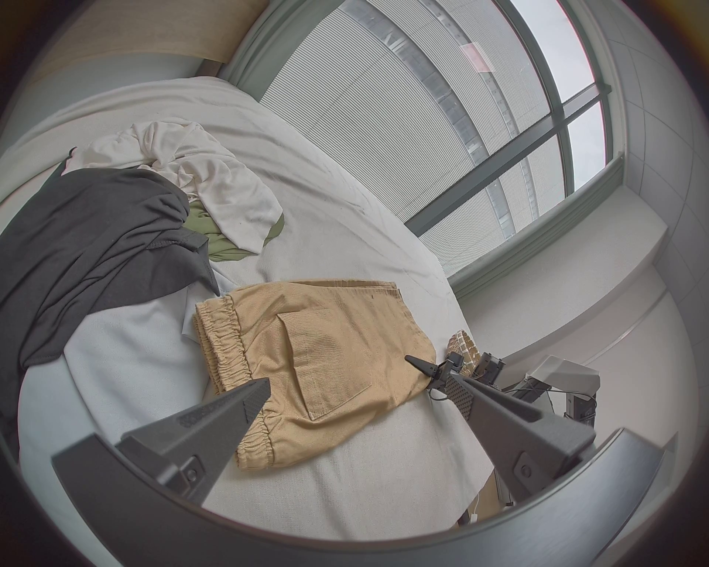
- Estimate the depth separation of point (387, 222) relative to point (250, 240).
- 67.1 cm
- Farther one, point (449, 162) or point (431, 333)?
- point (449, 162)
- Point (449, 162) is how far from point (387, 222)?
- 74.9 cm
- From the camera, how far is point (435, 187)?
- 124.8 cm
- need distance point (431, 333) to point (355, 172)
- 104.1 cm
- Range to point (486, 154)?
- 105.4 cm
